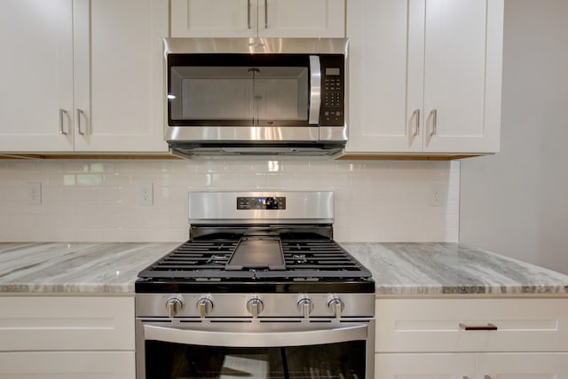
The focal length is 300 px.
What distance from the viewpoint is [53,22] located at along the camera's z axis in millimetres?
1295

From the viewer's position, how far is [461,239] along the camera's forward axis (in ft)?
5.46

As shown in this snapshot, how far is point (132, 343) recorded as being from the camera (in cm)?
101

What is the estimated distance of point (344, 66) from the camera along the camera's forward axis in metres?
1.28

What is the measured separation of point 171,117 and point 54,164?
2.77 ft

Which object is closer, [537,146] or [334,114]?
[334,114]

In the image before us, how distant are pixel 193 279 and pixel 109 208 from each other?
2.99 ft

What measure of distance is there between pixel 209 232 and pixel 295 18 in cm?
110

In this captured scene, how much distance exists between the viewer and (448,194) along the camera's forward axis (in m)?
1.66

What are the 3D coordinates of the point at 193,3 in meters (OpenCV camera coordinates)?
(-0.39, -0.80, 1.31)

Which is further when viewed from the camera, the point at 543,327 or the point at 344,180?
the point at 344,180

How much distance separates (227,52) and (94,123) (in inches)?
25.8

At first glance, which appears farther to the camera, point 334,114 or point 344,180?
point 344,180

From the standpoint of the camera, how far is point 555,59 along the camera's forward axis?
1.60 meters

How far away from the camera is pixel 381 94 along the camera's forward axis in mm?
1323

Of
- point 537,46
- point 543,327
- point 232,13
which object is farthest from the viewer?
point 537,46

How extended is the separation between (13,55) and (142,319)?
125 centimetres

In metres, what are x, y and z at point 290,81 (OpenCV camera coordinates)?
(0.03, -0.46, 1.28)

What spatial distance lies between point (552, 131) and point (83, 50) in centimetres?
231

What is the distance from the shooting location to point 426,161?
1.65 meters

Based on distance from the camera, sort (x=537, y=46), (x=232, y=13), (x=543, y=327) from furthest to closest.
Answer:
(x=537, y=46), (x=232, y=13), (x=543, y=327)

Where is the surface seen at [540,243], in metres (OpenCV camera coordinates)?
(1.38, 0.29, 1.64)

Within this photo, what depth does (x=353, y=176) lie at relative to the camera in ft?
5.40
